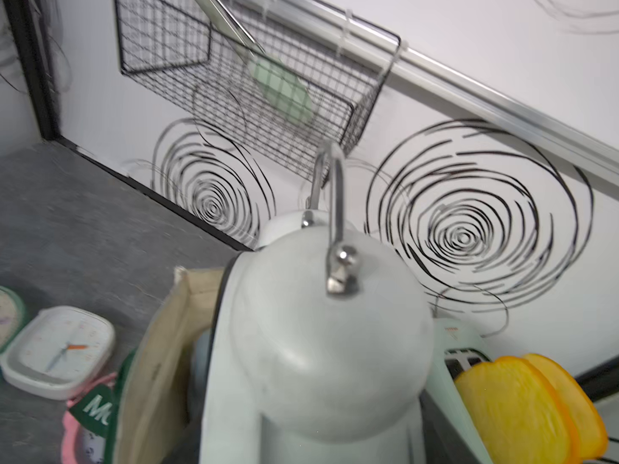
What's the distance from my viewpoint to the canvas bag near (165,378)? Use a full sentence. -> Seen from the camera, the canvas bag near (165,378) lies at a depth of 23.8 cm.
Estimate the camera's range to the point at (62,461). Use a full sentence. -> The picture puts the point at (62,461) at a depth of 31.5 cm.
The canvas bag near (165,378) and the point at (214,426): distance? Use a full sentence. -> The Euclidean distance from the canvas bag near (165,378) to the point at (214,426) measures 21.5 cm.
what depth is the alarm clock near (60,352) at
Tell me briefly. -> The alarm clock near (60,352) sits 35.5 cm from the camera.
